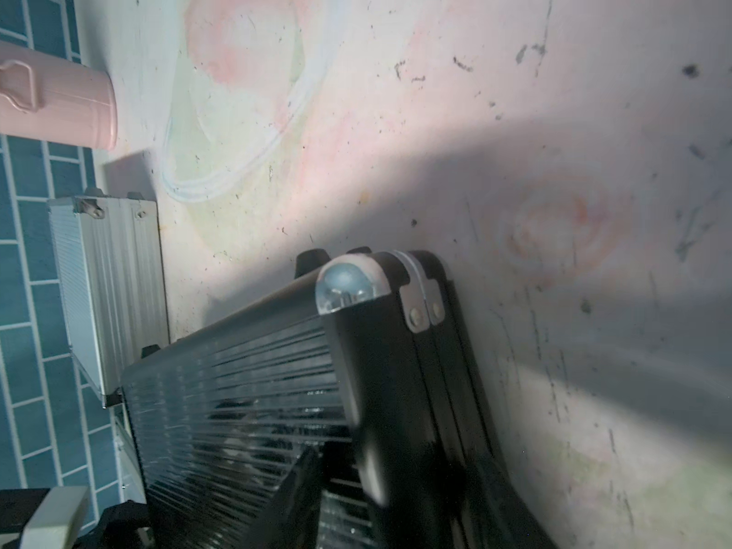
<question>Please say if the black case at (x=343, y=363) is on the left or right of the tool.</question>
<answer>left</answer>
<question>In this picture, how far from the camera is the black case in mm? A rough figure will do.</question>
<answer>79</answer>
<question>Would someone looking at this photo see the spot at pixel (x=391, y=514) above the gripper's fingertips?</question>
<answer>no</answer>
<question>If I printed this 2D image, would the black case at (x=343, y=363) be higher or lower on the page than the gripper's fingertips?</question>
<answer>higher</answer>
